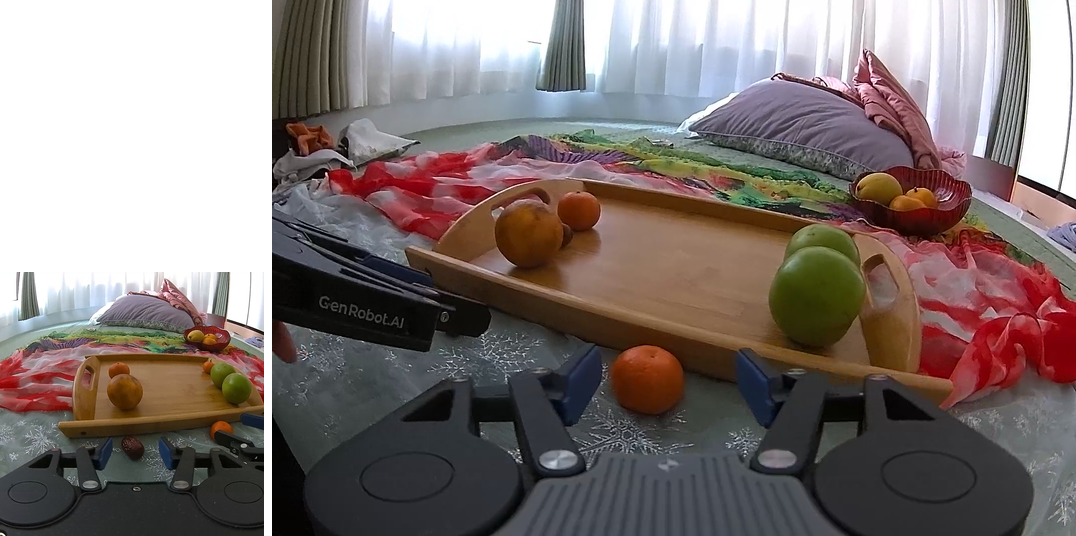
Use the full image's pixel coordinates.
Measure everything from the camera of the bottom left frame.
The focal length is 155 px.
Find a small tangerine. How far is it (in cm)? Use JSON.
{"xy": [118, 370], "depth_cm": 28.0}
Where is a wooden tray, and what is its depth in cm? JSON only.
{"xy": [170, 417], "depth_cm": 19.3}
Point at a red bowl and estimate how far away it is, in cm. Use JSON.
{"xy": [223, 340], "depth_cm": 56.3}
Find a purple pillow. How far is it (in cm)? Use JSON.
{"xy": [146, 313], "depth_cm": 88.0}
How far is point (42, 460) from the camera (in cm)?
7.7
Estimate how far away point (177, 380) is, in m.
0.314
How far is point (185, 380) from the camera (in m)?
0.316
